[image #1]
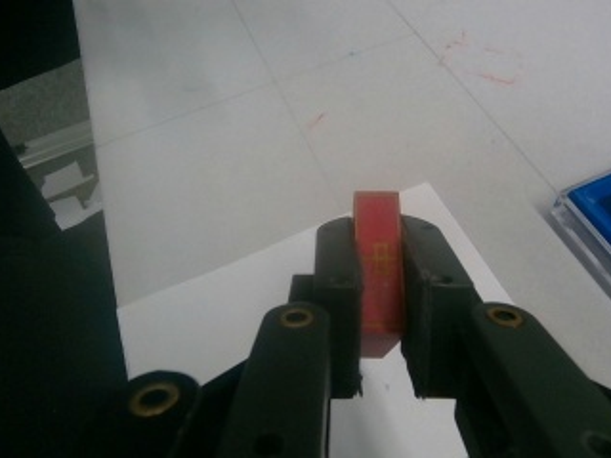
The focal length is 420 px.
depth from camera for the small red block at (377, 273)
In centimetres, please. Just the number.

9.1

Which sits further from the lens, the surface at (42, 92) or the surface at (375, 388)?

surface at (42, 92)

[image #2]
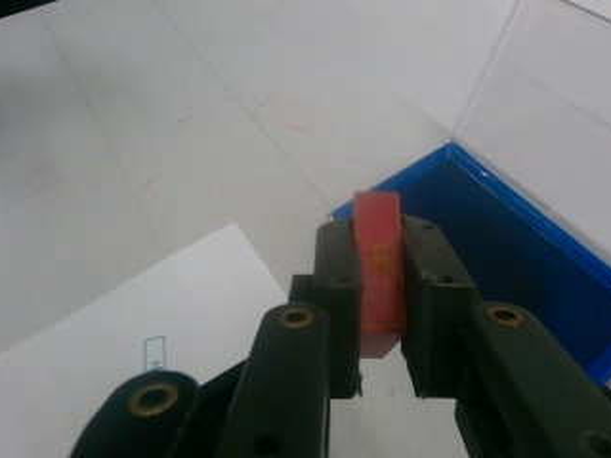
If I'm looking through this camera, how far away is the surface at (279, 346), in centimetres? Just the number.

6.4

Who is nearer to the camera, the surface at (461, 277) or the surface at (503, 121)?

surface at (461, 277)

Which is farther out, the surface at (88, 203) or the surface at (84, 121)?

surface at (84, 121)

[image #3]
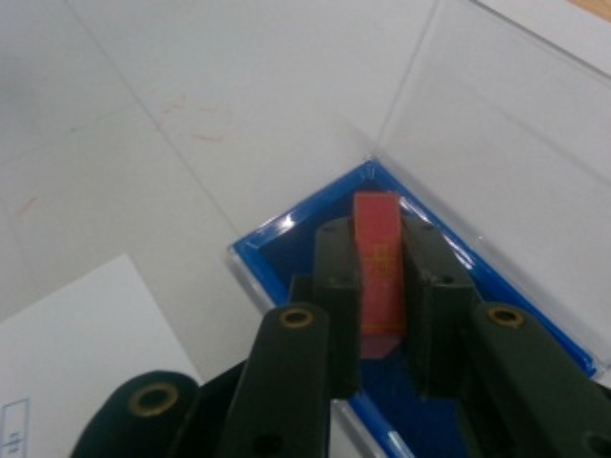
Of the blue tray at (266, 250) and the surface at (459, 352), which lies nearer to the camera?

surface at (459, 352)

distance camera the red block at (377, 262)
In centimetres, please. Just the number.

9.3

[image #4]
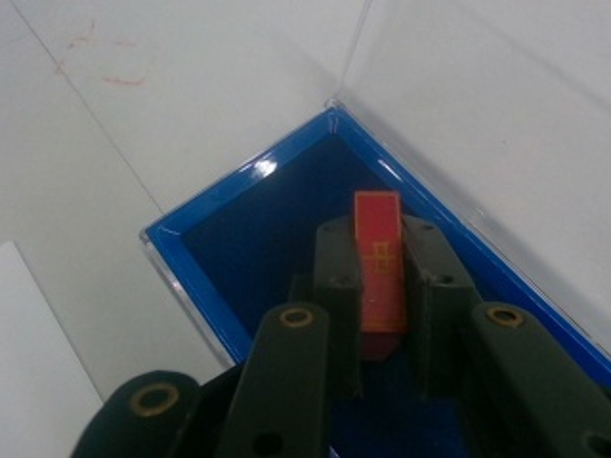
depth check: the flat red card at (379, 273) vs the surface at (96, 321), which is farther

surface at (96, 321)

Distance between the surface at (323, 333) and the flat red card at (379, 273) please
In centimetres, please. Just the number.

2.8

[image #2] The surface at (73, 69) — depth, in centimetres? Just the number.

35.2

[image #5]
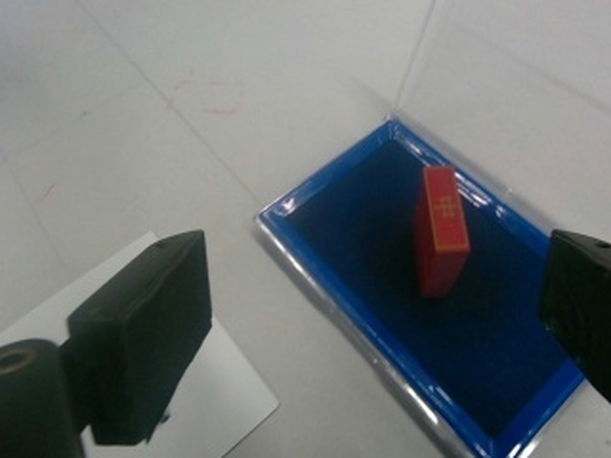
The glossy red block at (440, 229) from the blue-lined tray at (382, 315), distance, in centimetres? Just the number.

4.7

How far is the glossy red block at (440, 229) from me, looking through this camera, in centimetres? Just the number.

12.5

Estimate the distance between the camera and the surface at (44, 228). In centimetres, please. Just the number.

22.1

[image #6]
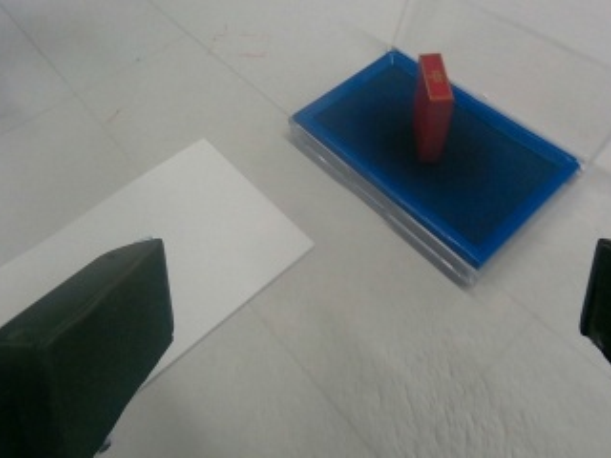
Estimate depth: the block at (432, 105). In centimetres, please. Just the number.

17.8

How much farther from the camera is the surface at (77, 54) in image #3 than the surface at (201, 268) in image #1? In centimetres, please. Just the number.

11.3

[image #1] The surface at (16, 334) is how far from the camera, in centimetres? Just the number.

18.2

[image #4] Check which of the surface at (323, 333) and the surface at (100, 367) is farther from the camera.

surface at (100, 367)

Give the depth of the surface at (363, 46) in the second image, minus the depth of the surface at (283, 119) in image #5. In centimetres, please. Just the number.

8.4

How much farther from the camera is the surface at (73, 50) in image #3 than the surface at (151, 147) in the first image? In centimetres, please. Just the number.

7.4

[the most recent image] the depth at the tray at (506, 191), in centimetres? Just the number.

19.6

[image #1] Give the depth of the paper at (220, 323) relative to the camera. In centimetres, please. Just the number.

17.4

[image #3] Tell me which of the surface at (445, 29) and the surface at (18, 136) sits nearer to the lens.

surface at (445, 29)

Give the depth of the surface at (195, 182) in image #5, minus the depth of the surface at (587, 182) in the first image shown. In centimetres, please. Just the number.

5.9

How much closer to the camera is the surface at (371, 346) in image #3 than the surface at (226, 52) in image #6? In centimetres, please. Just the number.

21.0

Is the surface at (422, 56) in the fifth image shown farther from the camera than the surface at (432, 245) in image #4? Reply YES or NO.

YES

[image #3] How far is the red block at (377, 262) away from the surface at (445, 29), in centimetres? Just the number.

15.7

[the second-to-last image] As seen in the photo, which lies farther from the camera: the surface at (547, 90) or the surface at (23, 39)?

surface at (23, 39)

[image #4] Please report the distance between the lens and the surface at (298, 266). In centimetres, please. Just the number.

13.1

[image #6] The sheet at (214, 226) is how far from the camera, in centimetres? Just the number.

22.6

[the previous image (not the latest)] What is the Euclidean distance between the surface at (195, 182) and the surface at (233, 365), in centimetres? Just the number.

9.8

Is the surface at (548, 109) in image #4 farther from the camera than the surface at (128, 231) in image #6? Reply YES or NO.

NO

